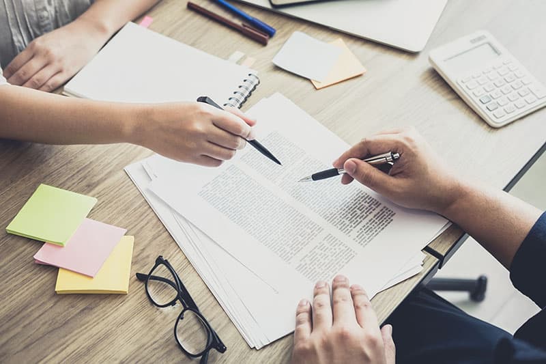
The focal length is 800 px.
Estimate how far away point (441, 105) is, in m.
0.96
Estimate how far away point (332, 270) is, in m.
0.83
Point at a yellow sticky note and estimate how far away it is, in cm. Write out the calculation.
Position in the image: (104, 276)
Edge pixels: (57, 294), (132, 257)
Span in pixels = √((132 − 57)² + (294 − 257)²) = 84 px
Physical span ≈ 8.6 cm
Depth = focal length × physical span / span in pixels = 800 × 8.6 / 84 = 81.9 cm
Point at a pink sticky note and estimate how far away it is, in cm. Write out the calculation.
Position in the image: (83, 248)
Edge pixels: (42, 263), (126, 231)
Span in pixels = √((126 − 42)² + (263 − 231)²) = 90 px
Physical span ≈ 9.6 cm
Depth = focal length × physical span / span in pixels = 800 × 9.6 / 90 = 85.3 cm
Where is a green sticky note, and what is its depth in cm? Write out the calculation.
Position in the image: (51, 215)
Edge pixels: (5, 229), (96, 200)
Span in pixels = √((96 − 5)² + (229 − 200)²) = 96 px
Physical span ≈ 10.4 cm
Depth = focal length × physical span / span in pixels = 800 × 10.4 / 96 = 86.7 cm
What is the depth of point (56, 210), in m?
0.87
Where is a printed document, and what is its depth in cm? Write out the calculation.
Position in the image: (293, 214)
Edge pixels: (149, 159), (409, 259)
Span in pixels = √((409 − 149)² + (259 − 159)²) = 279 px
Physical span ≈ 30.5 cm
Depth = focal length × physical span / span in pixels = 800 × 30.5 / 279 = 87.5 cm
